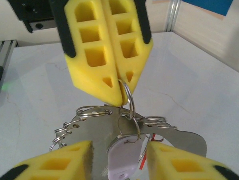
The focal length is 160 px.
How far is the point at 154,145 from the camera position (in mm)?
84

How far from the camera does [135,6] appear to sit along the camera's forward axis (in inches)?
3.52

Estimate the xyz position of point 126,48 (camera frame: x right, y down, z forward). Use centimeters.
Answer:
(0.4, -2.4, 9.3)

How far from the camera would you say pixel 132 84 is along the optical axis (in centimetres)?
8.9

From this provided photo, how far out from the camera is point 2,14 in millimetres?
560

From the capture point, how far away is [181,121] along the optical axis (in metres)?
0.347

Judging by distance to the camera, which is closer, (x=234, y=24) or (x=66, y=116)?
(x=66, y=116)

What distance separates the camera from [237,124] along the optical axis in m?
0.349

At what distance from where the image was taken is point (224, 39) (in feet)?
1.903

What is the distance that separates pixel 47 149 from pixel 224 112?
1.309ft

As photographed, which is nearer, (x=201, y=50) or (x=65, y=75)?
(x=65, y=75)

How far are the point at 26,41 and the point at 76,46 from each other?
69.5cm

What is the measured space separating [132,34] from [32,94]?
1.238 ft

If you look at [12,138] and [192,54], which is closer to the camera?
[12,138]

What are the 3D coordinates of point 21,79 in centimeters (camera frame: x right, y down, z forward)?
(-27.6, -2.8, 43.2)

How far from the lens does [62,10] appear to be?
78 mm

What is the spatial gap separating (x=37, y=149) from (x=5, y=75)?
0.290 metres
